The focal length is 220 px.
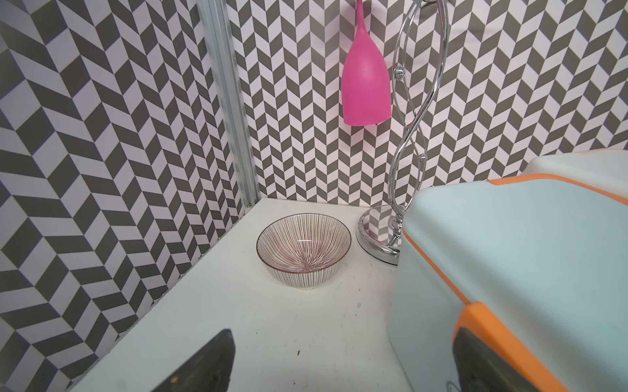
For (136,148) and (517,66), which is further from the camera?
(517,66)

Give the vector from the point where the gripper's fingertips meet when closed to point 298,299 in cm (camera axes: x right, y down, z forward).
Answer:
(-4.1, 5.9, 18.3)

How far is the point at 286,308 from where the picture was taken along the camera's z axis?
0.880ft

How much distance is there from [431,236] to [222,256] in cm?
31.4

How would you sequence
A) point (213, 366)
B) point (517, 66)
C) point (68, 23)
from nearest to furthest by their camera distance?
point (213, 366)
point (68, 23)
point (517, 66)

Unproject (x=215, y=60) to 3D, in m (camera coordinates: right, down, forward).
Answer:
(-0.201, -0.241, 0.383)

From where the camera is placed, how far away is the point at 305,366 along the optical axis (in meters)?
0.22

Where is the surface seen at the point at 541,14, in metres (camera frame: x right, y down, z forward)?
(0.314, -0.273, 0.328)

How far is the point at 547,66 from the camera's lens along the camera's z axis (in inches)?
13.88

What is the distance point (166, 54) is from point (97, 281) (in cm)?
27.9

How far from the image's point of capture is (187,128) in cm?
34.8

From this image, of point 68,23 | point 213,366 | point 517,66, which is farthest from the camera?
point 517,66

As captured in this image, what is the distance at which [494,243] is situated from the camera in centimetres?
12.4

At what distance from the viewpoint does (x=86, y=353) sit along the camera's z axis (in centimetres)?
23.2

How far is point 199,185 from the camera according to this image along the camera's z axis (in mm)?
383

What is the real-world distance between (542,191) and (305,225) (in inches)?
10.85

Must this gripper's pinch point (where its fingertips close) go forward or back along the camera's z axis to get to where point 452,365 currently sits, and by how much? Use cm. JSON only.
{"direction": "forward", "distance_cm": 5.4}

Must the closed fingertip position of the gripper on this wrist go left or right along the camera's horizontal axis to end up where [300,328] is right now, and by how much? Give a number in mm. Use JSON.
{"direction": "left", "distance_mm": 34}

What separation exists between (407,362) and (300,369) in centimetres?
10.2

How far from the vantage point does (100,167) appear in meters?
0.23

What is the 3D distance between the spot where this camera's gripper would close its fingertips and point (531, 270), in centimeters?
10.3

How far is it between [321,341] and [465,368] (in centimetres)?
18.4

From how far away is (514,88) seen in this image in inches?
14.64

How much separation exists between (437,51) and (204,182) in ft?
1.49

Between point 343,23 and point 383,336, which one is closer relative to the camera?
point 383,336

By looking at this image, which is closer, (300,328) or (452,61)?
(300,328)

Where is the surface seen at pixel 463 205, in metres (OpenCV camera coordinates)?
(0.093, -0.002, 0.153)
